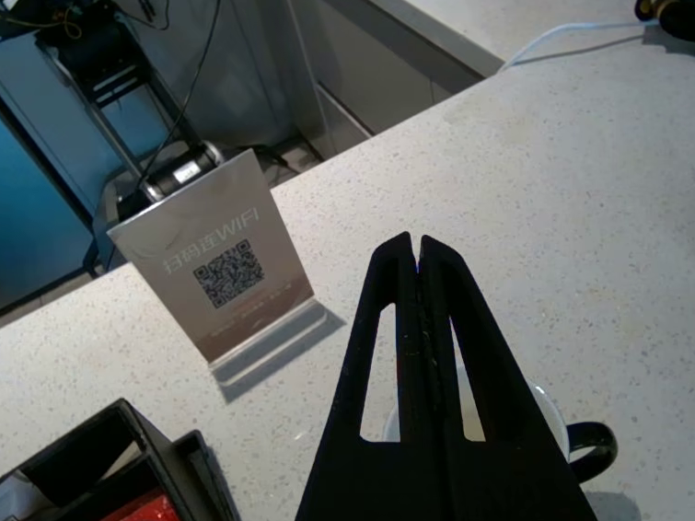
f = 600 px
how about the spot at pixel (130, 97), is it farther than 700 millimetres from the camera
yes
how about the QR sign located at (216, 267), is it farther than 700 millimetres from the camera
no
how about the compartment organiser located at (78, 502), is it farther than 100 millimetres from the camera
yes
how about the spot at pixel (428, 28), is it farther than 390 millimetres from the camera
yes
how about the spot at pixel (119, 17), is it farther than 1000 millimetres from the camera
yes
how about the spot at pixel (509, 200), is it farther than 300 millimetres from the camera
yes
